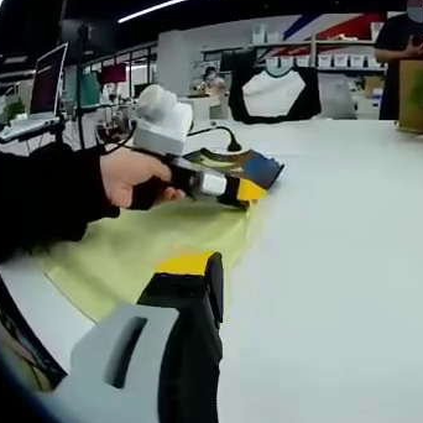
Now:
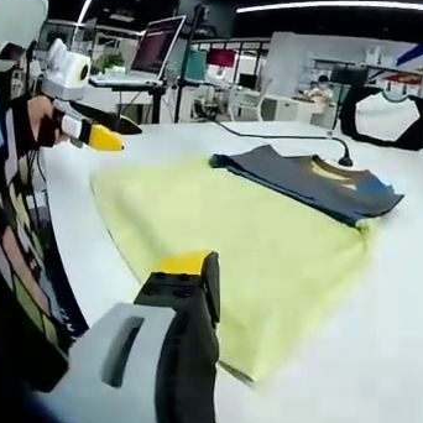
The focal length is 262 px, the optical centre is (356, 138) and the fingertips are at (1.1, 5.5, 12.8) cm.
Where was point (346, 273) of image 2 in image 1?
[237, 250]
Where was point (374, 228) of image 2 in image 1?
[262, 202]
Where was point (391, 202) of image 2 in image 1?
[274, 174]
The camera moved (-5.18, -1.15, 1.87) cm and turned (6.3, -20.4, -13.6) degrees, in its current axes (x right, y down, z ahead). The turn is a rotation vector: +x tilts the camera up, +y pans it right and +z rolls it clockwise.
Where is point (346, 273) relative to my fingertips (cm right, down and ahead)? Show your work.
Match in image 1: (237, 250)
Lens distortion: too large to triangulate
Estimated depth ≈ 22.2 cm
Right of the camera ≈ -0.9 cm
Down from the camera ≈ 12.7 cm
From the fingertips = (right, down, depth) - fingertips = (-0.9, 12.7, 22.2) - (1.1, 5.5, 12.8) = (-2.0, 7.2, 9.4) cm
Would the fingertips close on that exact spot? no
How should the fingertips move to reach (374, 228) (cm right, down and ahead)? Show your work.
Match in image 1: (262, 202)
Lens distortion: too large to triangulate
Estimated depth ≈ 31.3 cm
Right of the camera ≈ 2.2 cm
Down from the camera ≈ 11.2 cm
From the fingertips = (right, down, depth) - fingertips = (2.2, 11.2, 31.3) - (1.1, 5.5, 12.8) = (1.1, 5.7, 18.5) cm
Would the fingertips close on that exact spot? no
